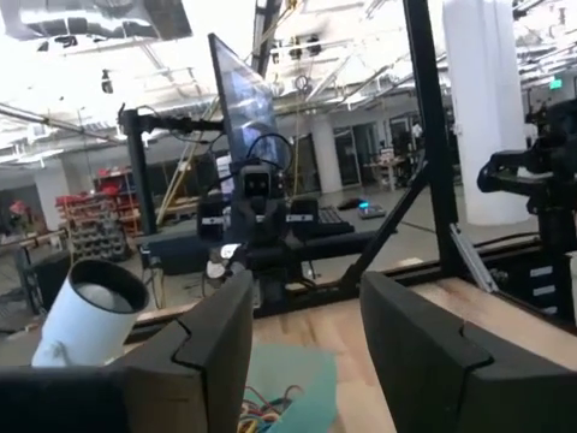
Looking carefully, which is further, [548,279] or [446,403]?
[548,279]

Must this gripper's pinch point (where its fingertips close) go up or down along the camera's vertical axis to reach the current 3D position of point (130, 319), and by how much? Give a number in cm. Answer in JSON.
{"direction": "down", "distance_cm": 10.8}

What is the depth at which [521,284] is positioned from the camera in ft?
2.720

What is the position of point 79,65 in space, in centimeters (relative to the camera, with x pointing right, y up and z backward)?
(-225.5, 163.0, -409.7)

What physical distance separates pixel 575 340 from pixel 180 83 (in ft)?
14.588

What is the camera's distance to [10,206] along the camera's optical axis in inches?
156.00

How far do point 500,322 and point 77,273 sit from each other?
571mm

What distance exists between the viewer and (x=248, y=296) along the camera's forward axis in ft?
0.300

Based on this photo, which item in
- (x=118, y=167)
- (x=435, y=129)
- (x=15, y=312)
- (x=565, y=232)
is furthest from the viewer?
(x=118, y=167)

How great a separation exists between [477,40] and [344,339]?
3.401 m

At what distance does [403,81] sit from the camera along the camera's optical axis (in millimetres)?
4500

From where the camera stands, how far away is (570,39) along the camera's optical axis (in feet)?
14.441

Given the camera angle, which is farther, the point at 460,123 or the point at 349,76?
the point at 349,76

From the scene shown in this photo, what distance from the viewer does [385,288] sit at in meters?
0.094

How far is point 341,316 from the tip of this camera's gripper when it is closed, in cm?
56.6

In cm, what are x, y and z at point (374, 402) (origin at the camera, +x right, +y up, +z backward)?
(9.0, -19.6, -41.1)

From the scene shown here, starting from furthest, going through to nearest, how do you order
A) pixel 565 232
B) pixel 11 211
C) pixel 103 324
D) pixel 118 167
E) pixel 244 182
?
1. pixel 118 167
2. pixel 11 211
3. pixel 565 232
4. pixel 244 182
5. pixel 103 324

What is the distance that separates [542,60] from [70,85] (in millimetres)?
5270

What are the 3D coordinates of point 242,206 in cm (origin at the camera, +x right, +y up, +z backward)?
(-6.6, 1.4, -54.7)

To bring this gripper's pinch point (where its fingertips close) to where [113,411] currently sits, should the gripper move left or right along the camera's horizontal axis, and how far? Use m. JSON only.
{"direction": "left", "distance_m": 0.021}

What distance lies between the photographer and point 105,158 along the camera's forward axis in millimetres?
4399

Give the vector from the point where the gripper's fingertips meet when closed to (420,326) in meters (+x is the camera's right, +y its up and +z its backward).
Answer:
(0.019, 0.000, 0.036)

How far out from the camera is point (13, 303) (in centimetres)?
323.4

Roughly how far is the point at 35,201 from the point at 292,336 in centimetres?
450.4

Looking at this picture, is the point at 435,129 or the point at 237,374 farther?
the point at 435,129

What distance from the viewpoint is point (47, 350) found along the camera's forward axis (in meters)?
0.467

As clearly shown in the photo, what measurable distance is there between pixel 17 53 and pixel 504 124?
14.849 ft
